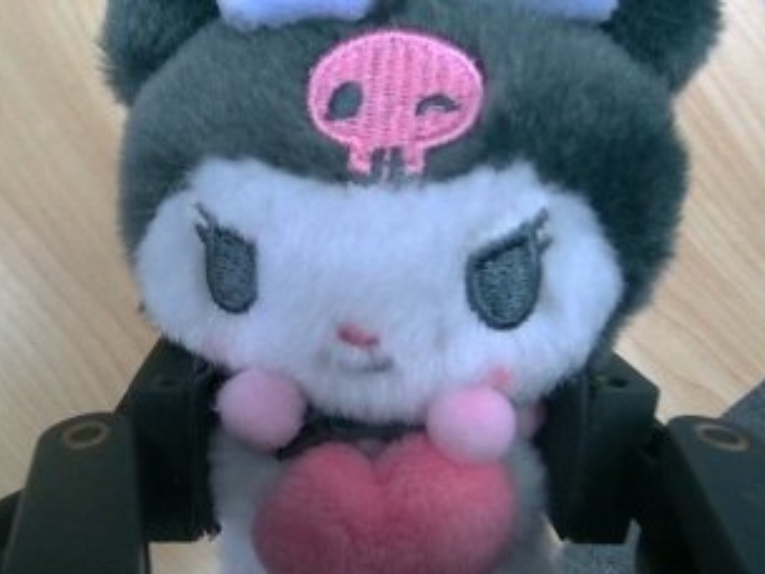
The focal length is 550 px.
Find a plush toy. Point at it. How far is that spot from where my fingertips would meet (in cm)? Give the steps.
Where the fingertips would meet: pixel (359, 333), depth ~ 11.2 cm
Plush toy: pixel (403, 159), depth ~ 6.3 cm
Ahead = object depth - fingertip depth = 6.3 - 11.2 = -4.9 cm
Right of the fingertips ~ 0.1 cm
Down from the fingertips ~ -2.3 cm
Total distance = sqrt(ahead**2 + right**2 + down**2) = sqrt((-4.9)**2 + 0.1**2 + (-2.3)**2) = 5.4 cm
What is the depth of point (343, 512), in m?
0.066
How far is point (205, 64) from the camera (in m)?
0.066
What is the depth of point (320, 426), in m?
0.075
